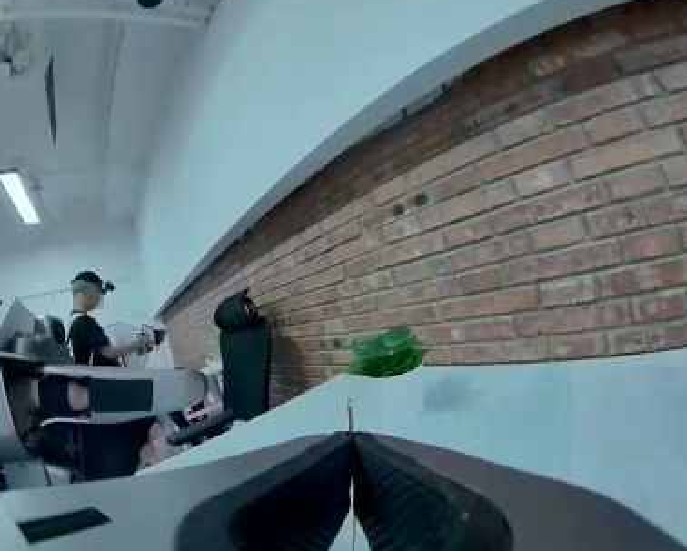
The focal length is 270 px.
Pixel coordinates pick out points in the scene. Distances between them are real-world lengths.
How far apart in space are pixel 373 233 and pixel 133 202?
4331mm

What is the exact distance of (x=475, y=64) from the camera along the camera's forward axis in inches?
18.71

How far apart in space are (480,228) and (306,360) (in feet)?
2.842

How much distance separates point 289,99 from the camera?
78.0cm

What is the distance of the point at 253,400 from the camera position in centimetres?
104.7

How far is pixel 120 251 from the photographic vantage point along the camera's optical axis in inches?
142.57

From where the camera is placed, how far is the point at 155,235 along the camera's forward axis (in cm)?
253.6

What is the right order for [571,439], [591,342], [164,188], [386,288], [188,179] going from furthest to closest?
[164,188] → [188,179] → [386,288] → [591,342] → [571,439]

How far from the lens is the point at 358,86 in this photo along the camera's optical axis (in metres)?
0.594

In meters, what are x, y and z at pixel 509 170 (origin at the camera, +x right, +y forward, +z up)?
(0.348, 0.509, 0.230)

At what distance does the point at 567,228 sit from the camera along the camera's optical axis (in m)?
0.442

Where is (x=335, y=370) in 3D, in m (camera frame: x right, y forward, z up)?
(-0.033, 0.996, -0.355)

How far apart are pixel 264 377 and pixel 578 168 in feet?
3.788

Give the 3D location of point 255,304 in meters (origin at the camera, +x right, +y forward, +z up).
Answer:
(-0.459, 1.394, -0.147)

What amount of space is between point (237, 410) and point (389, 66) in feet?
4.468

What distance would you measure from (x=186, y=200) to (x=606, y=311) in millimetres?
2029

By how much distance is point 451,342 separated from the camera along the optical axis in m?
0.652

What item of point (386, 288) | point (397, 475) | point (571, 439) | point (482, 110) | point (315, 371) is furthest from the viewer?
point (315, 371)

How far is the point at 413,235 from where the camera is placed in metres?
0.700

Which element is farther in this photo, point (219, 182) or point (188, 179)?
point (188, 179)

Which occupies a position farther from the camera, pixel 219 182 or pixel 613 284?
pixel 219 182

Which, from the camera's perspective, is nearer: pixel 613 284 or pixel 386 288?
pixel 613 284

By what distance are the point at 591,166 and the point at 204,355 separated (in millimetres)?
2771
